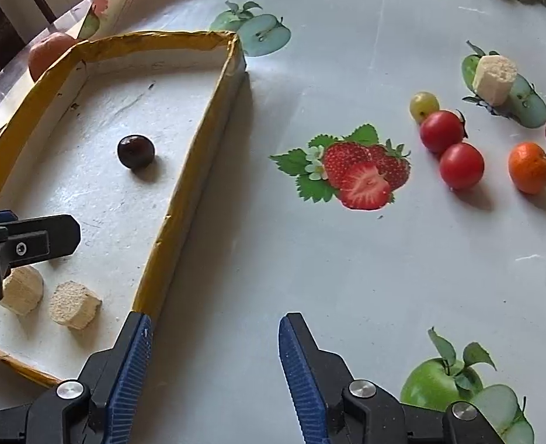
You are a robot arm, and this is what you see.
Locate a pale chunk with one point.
(493,71)
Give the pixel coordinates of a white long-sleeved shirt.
Not found.
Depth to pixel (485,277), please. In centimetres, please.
18.7 centimeters.
